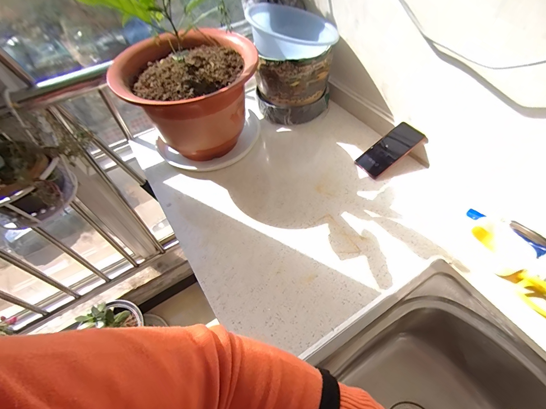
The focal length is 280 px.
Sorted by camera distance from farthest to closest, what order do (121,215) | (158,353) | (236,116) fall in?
(121,215) → (236,116) → (158,353)

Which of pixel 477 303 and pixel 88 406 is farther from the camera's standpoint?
pixel 477 303

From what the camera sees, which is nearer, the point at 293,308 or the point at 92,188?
the point at 293,308

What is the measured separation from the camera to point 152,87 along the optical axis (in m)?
0.590

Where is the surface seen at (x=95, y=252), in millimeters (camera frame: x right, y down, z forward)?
(-811, 217, 1262)

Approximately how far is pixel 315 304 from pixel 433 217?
326 mm

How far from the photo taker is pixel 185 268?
4.358 ft

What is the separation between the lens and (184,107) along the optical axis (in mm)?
538

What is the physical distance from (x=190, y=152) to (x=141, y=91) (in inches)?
6.94

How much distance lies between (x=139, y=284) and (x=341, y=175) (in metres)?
1.064

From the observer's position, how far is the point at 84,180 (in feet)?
2.929

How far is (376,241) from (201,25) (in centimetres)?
63.8

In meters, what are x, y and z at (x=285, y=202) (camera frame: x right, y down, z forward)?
(0.029, -0.005, 0.644)

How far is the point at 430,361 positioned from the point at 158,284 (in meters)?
1.142

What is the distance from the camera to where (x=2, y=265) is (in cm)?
89.6

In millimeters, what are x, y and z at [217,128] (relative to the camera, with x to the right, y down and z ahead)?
(-131, -178, 648)

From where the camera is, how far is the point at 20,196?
53.0 cm

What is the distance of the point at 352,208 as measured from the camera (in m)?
0.623

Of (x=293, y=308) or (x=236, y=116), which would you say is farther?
(x=236, y=116)

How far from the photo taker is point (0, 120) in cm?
58.7

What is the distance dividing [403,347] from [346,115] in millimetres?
615

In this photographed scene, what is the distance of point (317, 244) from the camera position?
22.64 inches

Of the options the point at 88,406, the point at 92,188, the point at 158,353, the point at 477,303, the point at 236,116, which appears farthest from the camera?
the point at 92,188
